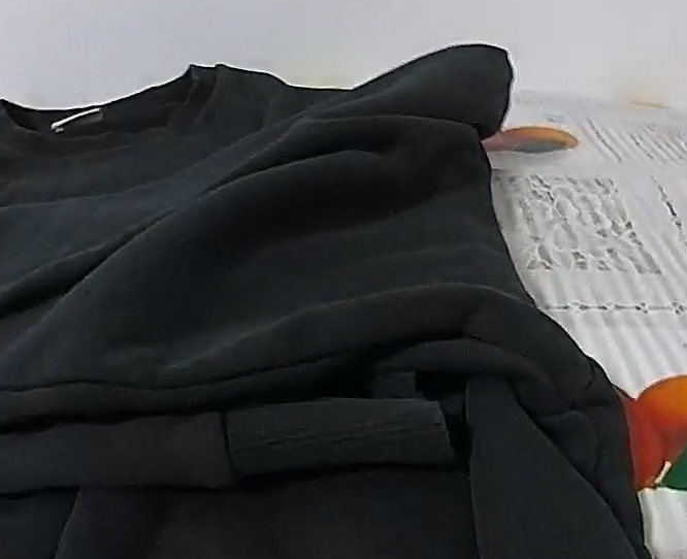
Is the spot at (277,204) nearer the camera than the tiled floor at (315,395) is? I don't see the tiled floor anywhere in the frame.
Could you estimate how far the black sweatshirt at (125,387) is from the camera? around 0.165 metres
